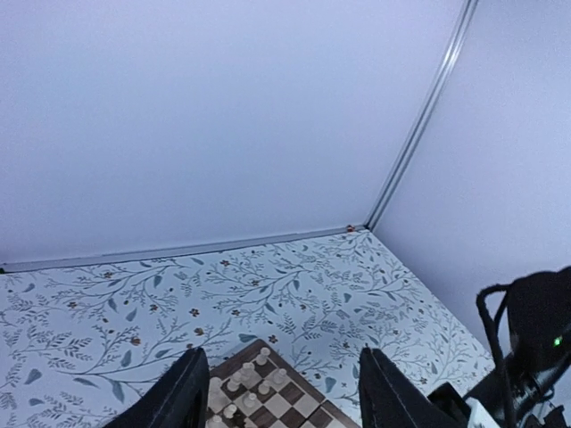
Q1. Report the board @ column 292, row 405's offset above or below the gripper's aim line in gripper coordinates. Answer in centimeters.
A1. Down 32.4 cm.

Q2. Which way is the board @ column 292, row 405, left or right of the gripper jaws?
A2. Right.

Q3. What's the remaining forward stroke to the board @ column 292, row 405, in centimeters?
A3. 15.4 cm.

